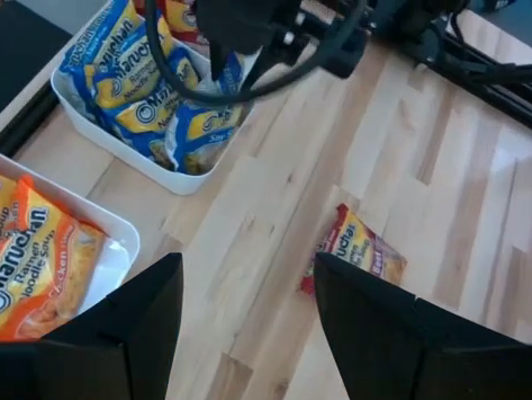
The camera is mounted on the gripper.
1. To aim at the orange packet located at x=25, y=294, must I shift up or down in what my camera sees?
down
2. By how much should the gripper move forward to bring its tips level with the orange packet located at x=25, y=294 in inches? Just the number.
6.4
3. Estimate how far the orange packet located at x=25, y=294 sits to the left or right of the gripper tips. [inches] Just the number. Positive means right.
-6.7
